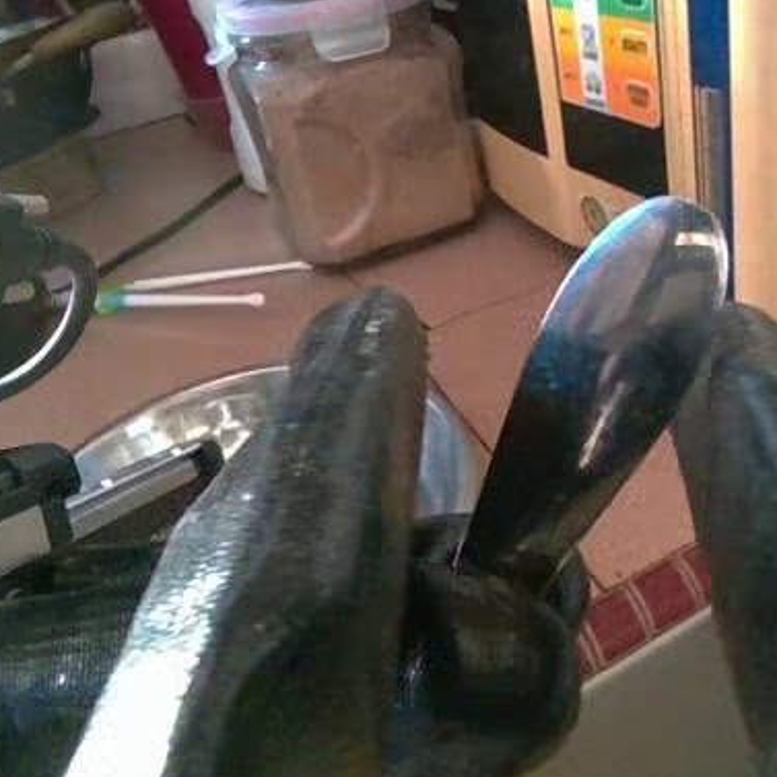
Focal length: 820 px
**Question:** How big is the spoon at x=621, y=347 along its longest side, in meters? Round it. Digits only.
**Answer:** 0.05

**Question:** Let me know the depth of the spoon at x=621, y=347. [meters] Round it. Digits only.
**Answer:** 0.08

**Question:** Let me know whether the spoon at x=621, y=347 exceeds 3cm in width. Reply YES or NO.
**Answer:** NO

